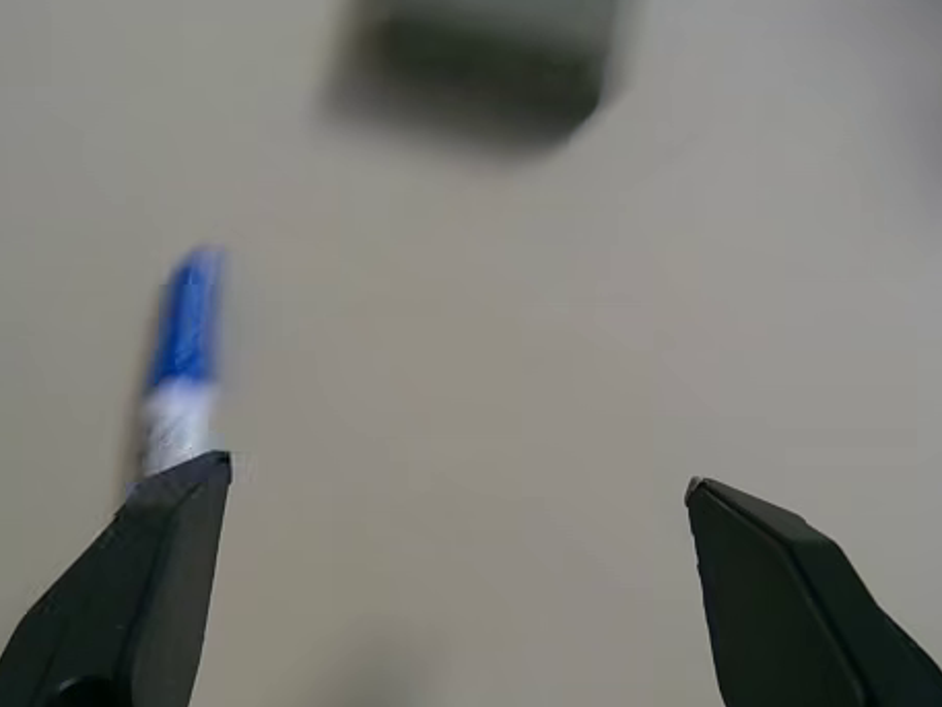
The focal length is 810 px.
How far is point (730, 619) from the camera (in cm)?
10.9
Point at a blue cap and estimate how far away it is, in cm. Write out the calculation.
Location: (186, 330)
Endpoints: (160, 316), (216, 321)
Span in pixels = sqrt((216 - 160)**2 + (321 - 316)**2) = 56 px
Physical span ~ 1.3 cm
Depth = focal length * physical span / span in pixels = 810 * 1.3 / 56 = 18.8 cm
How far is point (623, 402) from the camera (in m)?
0.208
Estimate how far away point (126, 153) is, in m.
0.209
